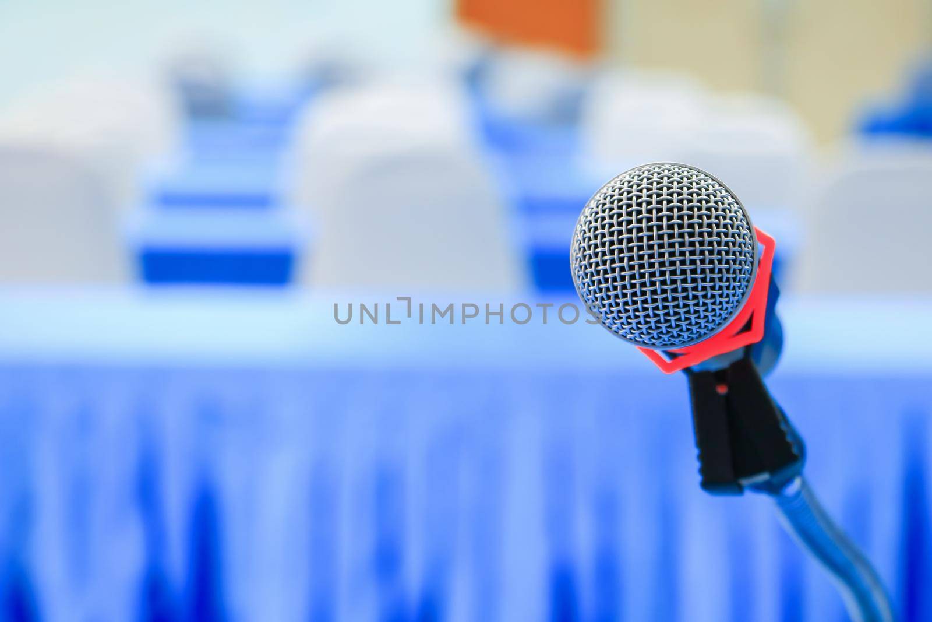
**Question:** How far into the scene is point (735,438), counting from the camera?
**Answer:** 41.2 cm.

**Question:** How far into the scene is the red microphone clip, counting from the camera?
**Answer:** 38.9 cm.

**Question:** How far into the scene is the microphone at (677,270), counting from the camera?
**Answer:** 37.0 cm.

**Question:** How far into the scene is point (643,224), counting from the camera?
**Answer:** 37.0 cm.

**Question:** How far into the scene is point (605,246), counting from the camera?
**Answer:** 37.5 cm.

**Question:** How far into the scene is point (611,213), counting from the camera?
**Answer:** 37.4 cm.

